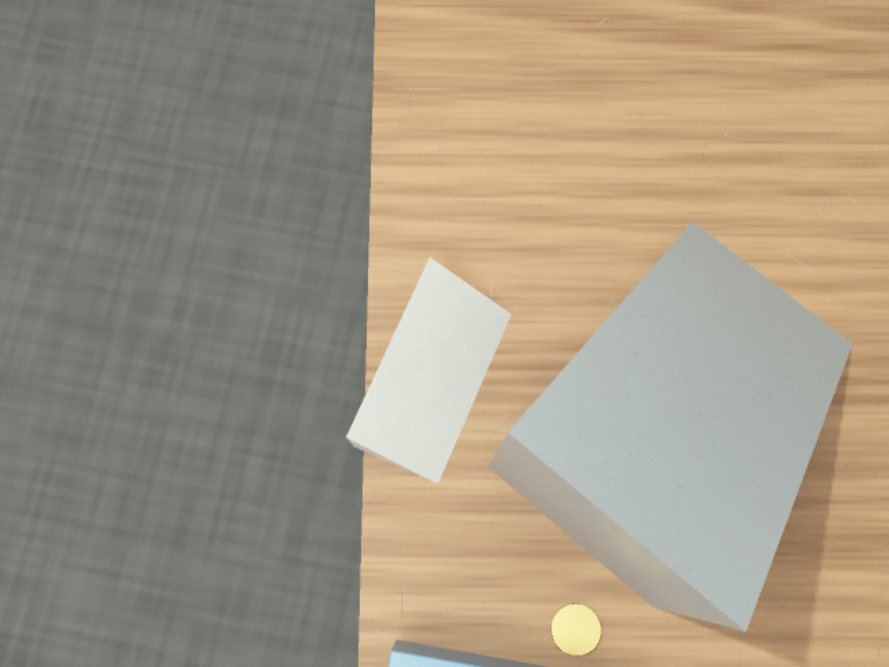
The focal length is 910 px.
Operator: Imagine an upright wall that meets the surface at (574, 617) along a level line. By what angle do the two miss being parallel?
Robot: about 90 deg
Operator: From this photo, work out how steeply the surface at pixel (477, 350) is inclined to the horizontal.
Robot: about 40 deg
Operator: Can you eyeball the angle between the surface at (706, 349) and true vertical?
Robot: about 51 deg
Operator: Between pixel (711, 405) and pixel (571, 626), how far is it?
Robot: about 4 in
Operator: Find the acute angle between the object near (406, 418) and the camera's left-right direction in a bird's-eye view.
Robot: about 66 deg
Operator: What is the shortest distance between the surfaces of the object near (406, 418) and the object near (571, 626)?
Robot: about 3 in
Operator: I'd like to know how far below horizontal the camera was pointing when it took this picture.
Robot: about 77 deg
